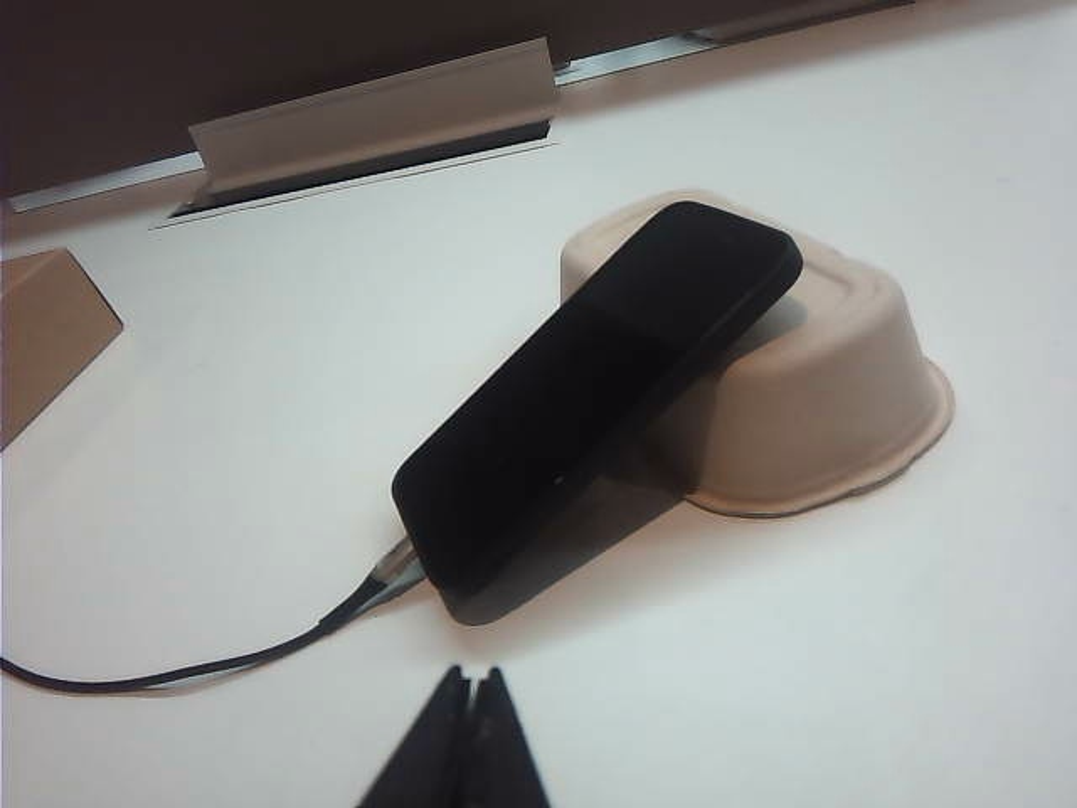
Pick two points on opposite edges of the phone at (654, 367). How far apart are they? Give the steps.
True span: about 16.4 cm
Opposite edges: (436, 586), (787, 235)
Span in pixels = sqrt((787 - 436)^2 + (586 - 235)^2) = 496 px
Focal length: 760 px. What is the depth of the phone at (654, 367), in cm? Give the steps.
Depth = focal length * true span / span in pixels = 760 * 16.4 / 496 = 25.1 cm
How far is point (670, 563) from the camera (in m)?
0.26
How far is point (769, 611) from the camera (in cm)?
23.5
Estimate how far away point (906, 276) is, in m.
0.35
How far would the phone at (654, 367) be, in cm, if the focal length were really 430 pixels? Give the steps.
Depth = focal length * true span / span in pixels = 430 * 16.4 / 496 = 14.2 cm
